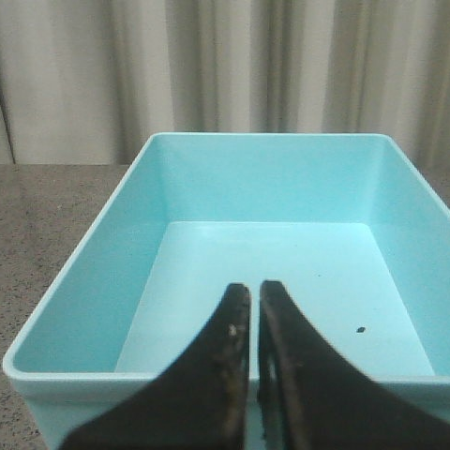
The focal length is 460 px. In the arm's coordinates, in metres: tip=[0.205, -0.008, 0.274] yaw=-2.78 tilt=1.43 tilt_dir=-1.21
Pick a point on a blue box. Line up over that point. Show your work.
Blue box: pixel (330, 215)
Where the gripper would land: below the picture
Offset right in the picture ~ 0.097 m
Offset up in the picture ~ 0.341 m
Picture right, in the arm's axes = (cos(yaw), sin(yaw)) = (cos(-2.78), sin(-2.78)) = (-0.935, -0.354)
Picture up, in the arm's axes = (-sin(yaw), cos(yaw)) = (0.354, -0.935)
Move = offset right * picture right + offset up * picture up = 0.097 * (-0.935, -0.354) + 0.341 * (0.354, -0.935) = (0.030, -0.353) m
Goal = tip + move = (0.205, -0.008) + (0.030, -0.353) = (0.235, -0.361) m
Distance to move = sqrt(0.030**2 + (-0.353)**2) = 0.354 m
Lined up to begin with (within 0.02 m)? 0.354 >= 0.02, so no
